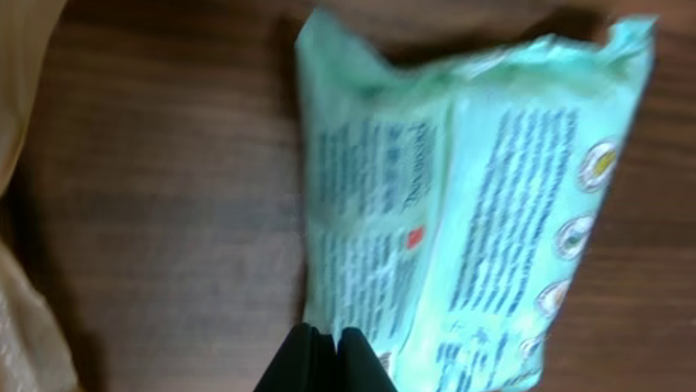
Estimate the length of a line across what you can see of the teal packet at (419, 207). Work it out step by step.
True size ≈ 7.0 cm
Opposite edges: (306, 206), (596, 211)
Size in the image = sqrt((596 - 306)^2 + (211 - 206)^2) = 290 px
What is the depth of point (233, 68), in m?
0.117
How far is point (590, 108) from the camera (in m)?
0.104
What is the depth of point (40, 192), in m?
0.125
